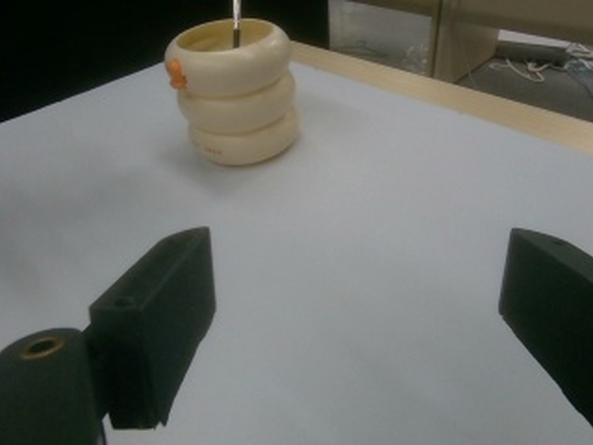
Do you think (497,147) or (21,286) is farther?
(497,147)

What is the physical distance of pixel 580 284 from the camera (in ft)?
0.24

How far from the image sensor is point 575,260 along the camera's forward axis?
0.08 metres

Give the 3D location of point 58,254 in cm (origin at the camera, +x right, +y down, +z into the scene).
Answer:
(-17.4, 2.4, 30.4)

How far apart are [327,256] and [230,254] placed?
68mm

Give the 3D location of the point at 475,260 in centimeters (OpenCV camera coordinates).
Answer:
(11.9, 2.5, 26.0)

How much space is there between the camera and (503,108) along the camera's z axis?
1.444 ft

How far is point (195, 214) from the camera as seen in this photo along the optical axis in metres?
0.32

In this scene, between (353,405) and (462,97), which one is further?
(462,97)

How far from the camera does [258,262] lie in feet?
0.92

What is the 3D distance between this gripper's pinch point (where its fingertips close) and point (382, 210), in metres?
0.20

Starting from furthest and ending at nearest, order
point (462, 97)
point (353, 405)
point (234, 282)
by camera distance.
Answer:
point (462, 97) > point (234, 282) > point (353, 405)

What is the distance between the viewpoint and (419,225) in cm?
28.9

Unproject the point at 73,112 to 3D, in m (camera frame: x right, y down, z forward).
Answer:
(-0.258, -0.128, 0.481)

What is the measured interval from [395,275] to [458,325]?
5.0cm

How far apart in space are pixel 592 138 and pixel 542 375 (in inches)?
11.70

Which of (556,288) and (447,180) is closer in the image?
(556,288)

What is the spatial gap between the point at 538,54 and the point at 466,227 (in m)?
2.28

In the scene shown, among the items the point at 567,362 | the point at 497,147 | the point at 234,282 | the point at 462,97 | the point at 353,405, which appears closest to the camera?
the point at 567,362

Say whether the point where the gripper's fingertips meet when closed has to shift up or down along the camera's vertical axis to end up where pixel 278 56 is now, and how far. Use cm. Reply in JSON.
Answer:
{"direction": "up", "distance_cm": 13.6}

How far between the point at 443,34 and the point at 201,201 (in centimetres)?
171.5

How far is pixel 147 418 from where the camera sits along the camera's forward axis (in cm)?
7.1

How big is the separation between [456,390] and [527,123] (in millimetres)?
329

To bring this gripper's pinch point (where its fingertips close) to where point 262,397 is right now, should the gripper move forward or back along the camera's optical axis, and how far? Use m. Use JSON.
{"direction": "forward", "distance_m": 0.099}

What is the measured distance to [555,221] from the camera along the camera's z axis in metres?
0.28

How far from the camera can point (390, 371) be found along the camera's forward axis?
21.2 centimetres

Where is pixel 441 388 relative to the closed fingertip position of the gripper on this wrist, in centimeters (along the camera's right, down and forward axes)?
(5.9, 7.9, 9.1)
